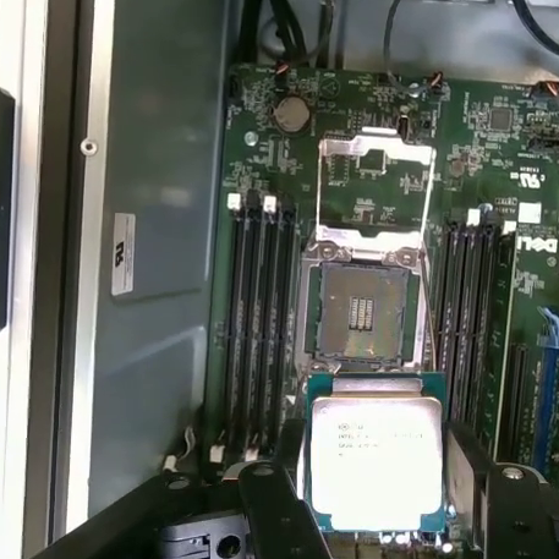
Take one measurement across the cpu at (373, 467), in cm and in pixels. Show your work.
Real span ≈ 5.0 cm
Endpoints: (373, 373), (373, 531)
Apparent span = 531 - 373 = 158 px
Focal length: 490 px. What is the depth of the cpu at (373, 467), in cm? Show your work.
Depth = focal length * real span / apparent span = 490 * 5.0 / 158 = 15.5 cm
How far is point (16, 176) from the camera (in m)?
0.313
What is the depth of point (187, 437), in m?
0.273
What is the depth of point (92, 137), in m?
0.140
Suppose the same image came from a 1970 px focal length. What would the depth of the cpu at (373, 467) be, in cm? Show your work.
Depth = focal length * real span / apparent span = 1970 * 5.0 / 158 = 62.3 cm
